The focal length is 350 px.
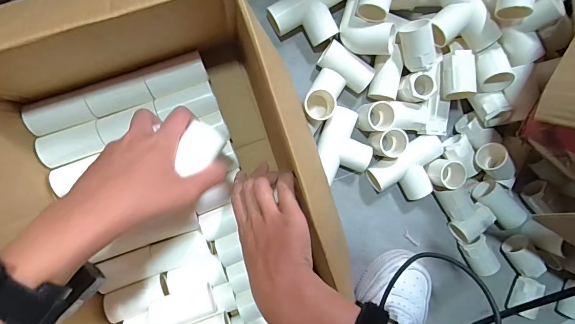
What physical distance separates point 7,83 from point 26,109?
69 mm

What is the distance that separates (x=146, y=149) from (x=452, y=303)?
45.7 centimetres

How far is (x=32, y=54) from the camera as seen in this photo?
11.12 inches

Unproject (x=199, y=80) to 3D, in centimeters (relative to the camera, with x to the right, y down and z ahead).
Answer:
(-10.1, -9.4, 39.6)

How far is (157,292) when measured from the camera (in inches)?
16.14

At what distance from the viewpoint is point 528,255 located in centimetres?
49.9

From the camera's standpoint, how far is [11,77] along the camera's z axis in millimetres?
308

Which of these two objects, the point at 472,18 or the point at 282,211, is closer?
the point at 282,211

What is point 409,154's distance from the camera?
0.481 meters

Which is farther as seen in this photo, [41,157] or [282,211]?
[41,157]

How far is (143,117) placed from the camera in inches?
12.52

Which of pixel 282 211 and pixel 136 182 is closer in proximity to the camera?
pixel 136 182

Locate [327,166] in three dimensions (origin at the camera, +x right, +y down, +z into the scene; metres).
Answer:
(0.052, 0.006, 0.447)

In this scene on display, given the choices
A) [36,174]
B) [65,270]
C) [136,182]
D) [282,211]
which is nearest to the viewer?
[65,270]

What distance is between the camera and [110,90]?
387mm

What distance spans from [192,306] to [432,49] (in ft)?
1.375

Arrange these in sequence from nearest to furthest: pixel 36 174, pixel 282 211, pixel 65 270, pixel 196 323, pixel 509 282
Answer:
pixel 65 270
pixel 282 211
pixel 36 174
pixel 196 323
pixel 509 282

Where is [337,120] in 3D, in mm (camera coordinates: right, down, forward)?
(64, -53, 442)

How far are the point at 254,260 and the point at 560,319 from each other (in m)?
0.545

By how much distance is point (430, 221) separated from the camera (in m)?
0.504

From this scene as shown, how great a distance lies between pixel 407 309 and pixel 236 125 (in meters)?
0.325

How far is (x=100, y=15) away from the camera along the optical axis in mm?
264

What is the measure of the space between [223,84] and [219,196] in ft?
0.461
